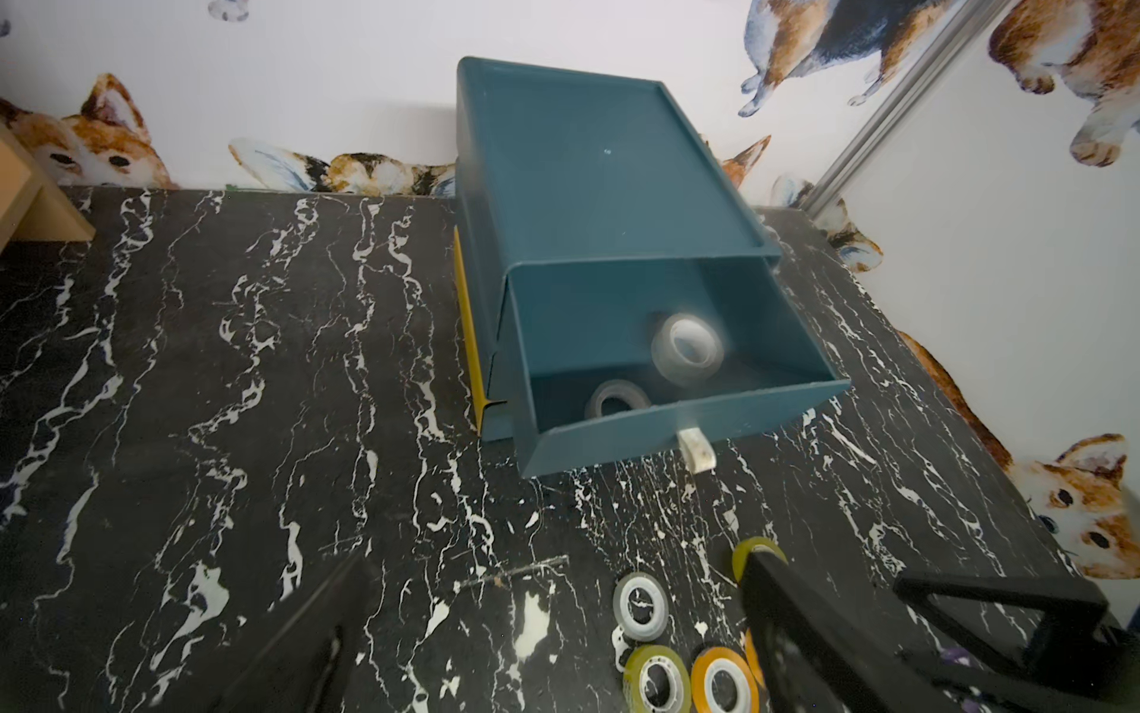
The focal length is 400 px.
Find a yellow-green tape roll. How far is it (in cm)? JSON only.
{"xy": [647, 657], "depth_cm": 30.8}
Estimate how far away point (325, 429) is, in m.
0.358
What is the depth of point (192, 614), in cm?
27.5
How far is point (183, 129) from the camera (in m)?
0.441
